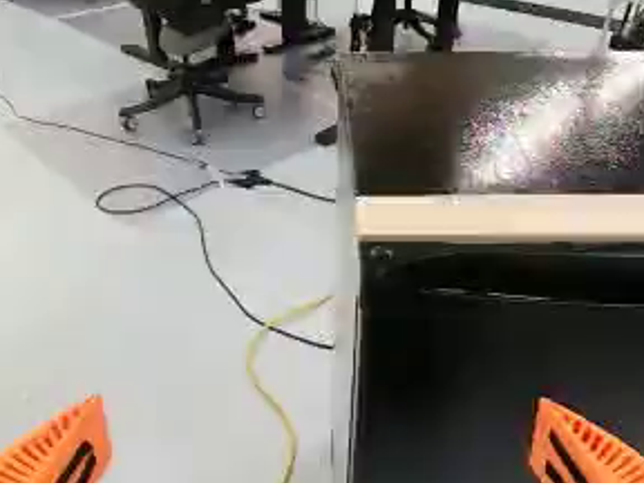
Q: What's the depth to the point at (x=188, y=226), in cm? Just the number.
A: 181.8
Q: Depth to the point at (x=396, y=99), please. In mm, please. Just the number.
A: 538
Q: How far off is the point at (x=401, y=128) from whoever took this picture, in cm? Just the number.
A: 48.3
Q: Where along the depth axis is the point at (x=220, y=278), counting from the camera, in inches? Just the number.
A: 62.5
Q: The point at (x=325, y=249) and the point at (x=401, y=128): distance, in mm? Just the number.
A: 1240
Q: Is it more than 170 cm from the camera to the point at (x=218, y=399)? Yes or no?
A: No.
